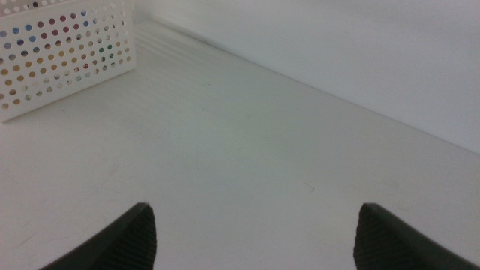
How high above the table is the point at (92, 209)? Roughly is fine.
~0 millimetres.
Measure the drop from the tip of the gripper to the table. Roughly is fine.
~219 millimetres.
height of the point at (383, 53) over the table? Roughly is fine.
~95 millimetres.
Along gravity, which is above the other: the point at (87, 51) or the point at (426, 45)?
The point at (426, 45).
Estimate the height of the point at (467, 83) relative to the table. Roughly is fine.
~92 millimetres.
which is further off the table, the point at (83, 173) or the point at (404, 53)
The point at (404, 53).
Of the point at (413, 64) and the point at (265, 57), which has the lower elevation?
The point at (265, 57).
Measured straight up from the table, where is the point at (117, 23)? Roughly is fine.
~96 millimetres.
